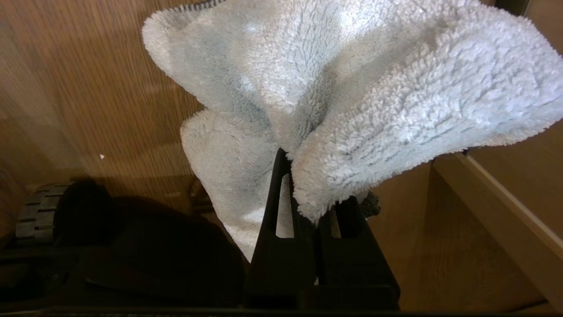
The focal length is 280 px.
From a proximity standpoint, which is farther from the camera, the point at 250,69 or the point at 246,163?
the point at 246,163

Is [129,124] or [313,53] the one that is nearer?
[313,53]

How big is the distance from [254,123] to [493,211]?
1.387 ft

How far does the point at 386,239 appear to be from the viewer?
0.702m

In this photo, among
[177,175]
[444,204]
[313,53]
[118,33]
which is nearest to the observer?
[313,53]

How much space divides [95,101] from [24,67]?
90mm

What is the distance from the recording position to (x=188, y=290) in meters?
0.383

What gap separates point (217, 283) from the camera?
0.464 meters

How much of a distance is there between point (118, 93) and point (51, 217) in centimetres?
19.6

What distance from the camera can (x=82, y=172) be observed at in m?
0.480

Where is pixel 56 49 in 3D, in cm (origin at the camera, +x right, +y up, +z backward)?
(-29.4, 13.9, -37.0)

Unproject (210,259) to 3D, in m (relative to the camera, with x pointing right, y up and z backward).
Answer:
(-0.124, -0.186, -0.503)

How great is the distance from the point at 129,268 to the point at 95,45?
0.954 feet

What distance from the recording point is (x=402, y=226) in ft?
2.222

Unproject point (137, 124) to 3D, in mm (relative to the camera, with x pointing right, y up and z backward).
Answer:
(-223, 47, -440)

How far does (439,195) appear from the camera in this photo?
2.055 ft

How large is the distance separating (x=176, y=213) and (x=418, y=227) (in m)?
0.563

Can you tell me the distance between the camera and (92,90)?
1.326 ft

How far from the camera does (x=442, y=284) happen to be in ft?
2.398

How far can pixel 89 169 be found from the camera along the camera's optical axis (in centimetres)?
47.8

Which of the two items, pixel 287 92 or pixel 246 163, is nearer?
pixel 287 92

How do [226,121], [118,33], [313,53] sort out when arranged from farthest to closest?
1. [118,33]
2. [226,121]
3. [313,53]
